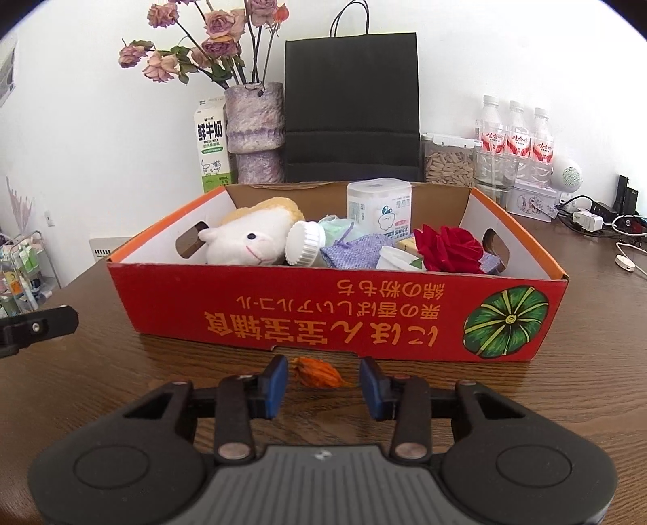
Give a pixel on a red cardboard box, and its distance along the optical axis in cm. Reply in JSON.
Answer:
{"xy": [324, 315], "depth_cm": 17.5}

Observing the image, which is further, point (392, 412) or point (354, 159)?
point (354, 159)

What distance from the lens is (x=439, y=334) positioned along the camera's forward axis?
0.561 feet

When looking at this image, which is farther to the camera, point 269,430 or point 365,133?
point 365,133

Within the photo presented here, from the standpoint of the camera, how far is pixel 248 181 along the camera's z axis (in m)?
0.592

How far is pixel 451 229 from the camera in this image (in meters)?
0.191

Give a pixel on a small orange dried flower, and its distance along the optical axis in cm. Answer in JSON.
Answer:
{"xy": [320, 374], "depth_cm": 16.7}

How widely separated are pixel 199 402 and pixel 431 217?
34.2 cm

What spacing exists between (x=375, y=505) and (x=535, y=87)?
2.456 feet

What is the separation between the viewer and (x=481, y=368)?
179 millimetres

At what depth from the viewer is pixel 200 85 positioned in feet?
1.917

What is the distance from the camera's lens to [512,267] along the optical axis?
21.1cm

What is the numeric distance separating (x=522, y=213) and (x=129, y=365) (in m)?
0.620

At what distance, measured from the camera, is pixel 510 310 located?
0.153 meters

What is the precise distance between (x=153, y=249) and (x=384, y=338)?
0.208 m

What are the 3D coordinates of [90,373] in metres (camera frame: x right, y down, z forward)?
(-0.191, 0.067, 0.184)

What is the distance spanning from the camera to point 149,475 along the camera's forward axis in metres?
0.042

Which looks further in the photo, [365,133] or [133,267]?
[365,133]

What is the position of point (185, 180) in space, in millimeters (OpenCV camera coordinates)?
(-391, -313, 740)

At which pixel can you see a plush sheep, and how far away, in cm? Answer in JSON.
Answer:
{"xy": [251, 240], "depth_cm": 21.9}
